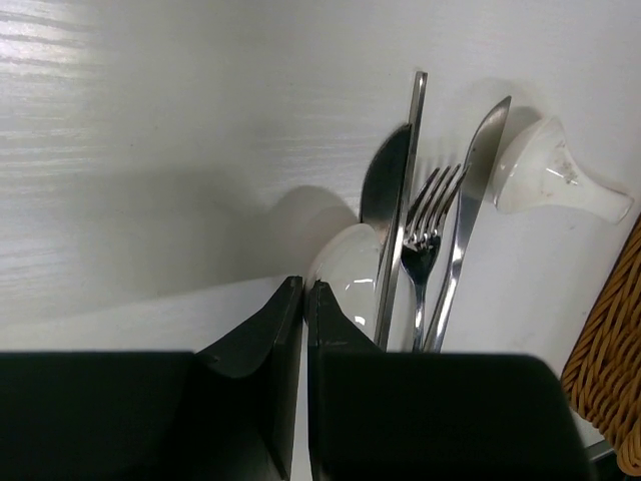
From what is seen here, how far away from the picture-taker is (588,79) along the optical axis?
0.172 metres

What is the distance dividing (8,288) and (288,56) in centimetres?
11.1

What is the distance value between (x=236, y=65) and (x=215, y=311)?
0.087 m

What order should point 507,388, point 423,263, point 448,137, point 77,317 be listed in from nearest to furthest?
point 507,388 → point 77,317 → point 448,137 → point 423,263

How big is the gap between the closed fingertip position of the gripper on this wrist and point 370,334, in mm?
56

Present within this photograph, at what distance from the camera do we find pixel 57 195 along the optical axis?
112 millimetres

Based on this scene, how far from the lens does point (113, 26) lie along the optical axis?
10.0 centimetres

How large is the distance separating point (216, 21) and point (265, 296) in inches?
3.78

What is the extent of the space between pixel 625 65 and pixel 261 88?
0.556 feet

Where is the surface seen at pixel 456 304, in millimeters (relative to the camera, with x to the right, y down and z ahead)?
(72, 32, 207)

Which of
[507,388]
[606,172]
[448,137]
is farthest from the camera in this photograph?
[606,172]

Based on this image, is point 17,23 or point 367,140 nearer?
point 17,23

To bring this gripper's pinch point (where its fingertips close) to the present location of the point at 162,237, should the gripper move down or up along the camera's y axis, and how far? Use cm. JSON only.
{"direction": "up", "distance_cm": 1.9}

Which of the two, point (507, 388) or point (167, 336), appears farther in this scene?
point (167, 336)

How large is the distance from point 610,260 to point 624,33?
5.53 inches

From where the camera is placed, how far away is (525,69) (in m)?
0.156

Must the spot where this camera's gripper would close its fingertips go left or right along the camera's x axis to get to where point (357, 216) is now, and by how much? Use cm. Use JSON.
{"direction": "right", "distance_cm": 2.1}

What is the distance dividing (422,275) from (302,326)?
7.0 centimetres

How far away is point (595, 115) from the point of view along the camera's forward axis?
18.4 centimetres

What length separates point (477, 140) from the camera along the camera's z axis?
163 millimetres

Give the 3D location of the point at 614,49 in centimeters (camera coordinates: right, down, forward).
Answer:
(12.8, -8.5, 17.0)

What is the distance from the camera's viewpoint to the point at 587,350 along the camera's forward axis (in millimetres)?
276

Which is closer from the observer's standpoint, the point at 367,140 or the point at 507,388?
the point at 507,388

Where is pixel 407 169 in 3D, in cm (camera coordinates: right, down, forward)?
(3.4, -2.9, 15.5)

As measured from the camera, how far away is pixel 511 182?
0.152 metres

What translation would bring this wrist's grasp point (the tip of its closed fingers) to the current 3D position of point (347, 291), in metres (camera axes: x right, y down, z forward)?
(0.017, 0.003, 0.019)

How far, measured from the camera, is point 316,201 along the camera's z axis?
14.7cm
